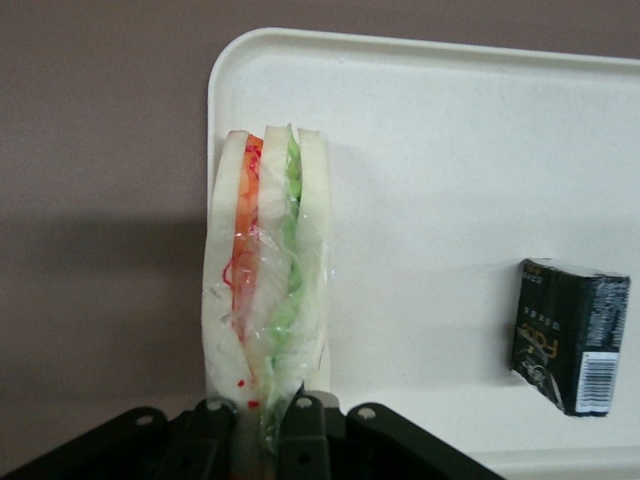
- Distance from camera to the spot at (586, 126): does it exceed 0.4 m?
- nope
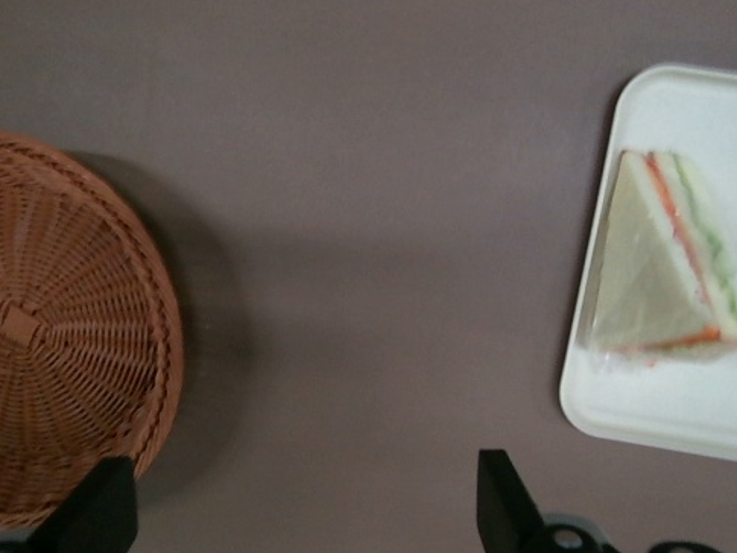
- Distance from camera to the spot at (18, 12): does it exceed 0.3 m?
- yep
